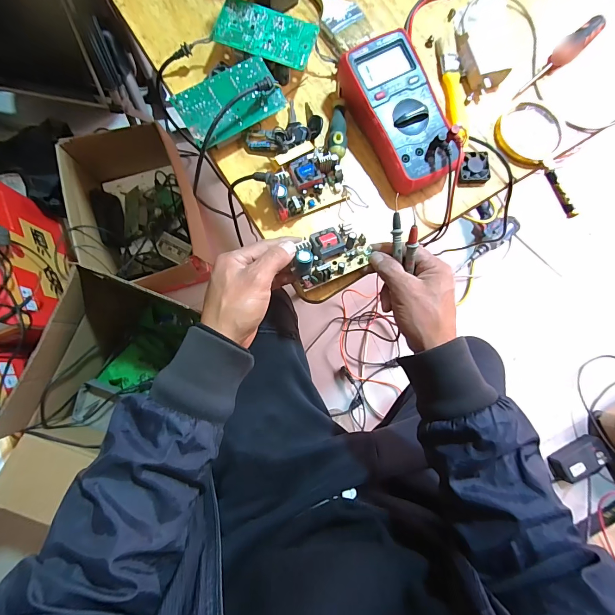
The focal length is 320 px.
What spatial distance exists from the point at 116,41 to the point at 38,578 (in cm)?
90.7

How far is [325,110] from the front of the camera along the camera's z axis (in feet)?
1.40

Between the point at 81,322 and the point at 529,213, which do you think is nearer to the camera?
the point at 81,322

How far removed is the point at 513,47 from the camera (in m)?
0.45

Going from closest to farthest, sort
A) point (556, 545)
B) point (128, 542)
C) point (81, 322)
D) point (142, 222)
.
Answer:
point (128, 542), point (556, 545), point (81, 322), point (142, 222)

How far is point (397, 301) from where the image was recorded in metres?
0.34

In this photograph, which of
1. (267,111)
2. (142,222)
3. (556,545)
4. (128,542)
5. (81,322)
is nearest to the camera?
(128,542)

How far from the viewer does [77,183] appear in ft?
2.65

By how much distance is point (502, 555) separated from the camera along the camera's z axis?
0.29 metres

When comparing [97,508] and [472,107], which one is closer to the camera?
[97,508]

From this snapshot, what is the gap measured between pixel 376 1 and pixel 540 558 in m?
0.69

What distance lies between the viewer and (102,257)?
2.651ft

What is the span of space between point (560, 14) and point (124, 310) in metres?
0.93

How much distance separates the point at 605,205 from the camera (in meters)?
1.14

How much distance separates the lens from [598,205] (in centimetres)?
115.0

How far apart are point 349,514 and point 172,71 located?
1.967 feet

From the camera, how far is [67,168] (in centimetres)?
77.8

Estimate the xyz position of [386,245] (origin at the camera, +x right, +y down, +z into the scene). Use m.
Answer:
(0.092, -0.072, 0.371)

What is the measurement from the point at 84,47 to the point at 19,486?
0.84 metres

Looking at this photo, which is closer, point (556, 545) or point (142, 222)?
point (556, 545)

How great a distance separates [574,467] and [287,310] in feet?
3.22

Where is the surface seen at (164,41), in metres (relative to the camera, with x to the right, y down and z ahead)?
(-0.192, -0.358, 0.431)

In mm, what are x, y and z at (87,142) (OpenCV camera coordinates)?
(-565, -423, 821)
